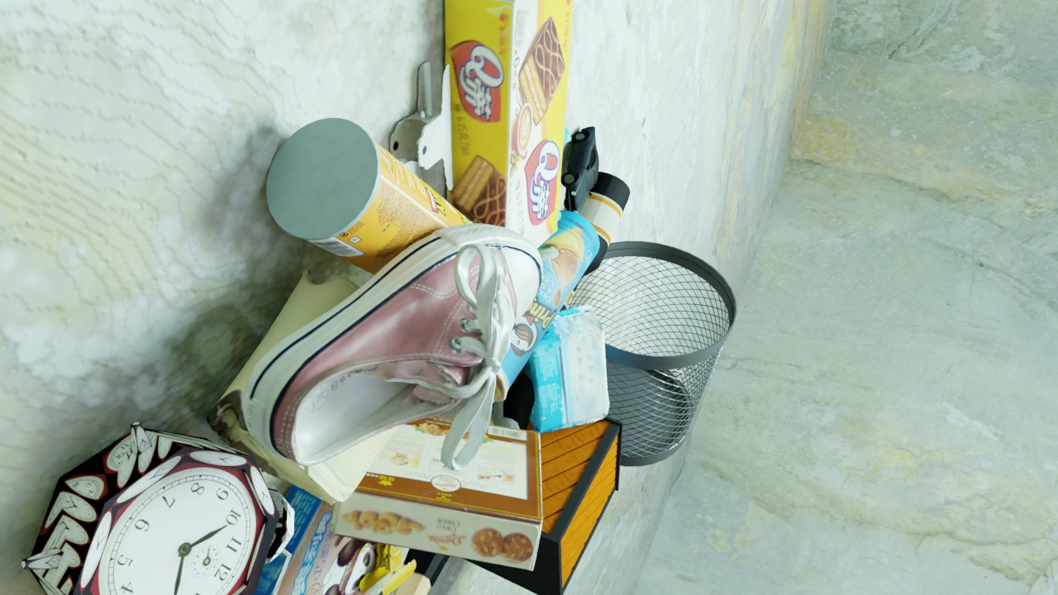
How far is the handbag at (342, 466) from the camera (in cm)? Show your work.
Edges: (354, 283), (244, 451)
True span parallel to the image plane ≈ 13.0 cm
Apparent span = √((354 - 244)² + (451 - 283)²) = 201 px
Focal length ≈ 760 px
Depth = focal length × true span / apparent span = 760 × 13.0 / 201 = 49.2 cm
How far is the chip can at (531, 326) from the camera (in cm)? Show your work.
Edges: (596, 231), (495, 395)
True span parallel to the image plane ≈ 19.8 cm
Apparent span = √((596 - 495)² + (395 - 231)²) = 193 px
Depth = focal length × true span / apparent span = 760 × 19.8 / 193 = 78.0 cm
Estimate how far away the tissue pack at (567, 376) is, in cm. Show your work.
Edges: (569, 307), (569, 427)
True span parallel to the image plane ≈ 13.6 cm
Apparent span = 427 - 307 = 120 px
Depth = focal length × true span / apparent span = 760 × 13.6 / 120 = 86.1 cm
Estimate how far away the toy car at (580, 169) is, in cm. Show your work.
Edges: (581, 129), (578, 211)
True span parallel to the image plane ≈ 9.3 cm
Apparent span = √((581 - 578)² + (211 - 129)²) = 82 px
Depth = focal length × true span / apparent span = 760 × 9.3 / 82 = 86.2 cm
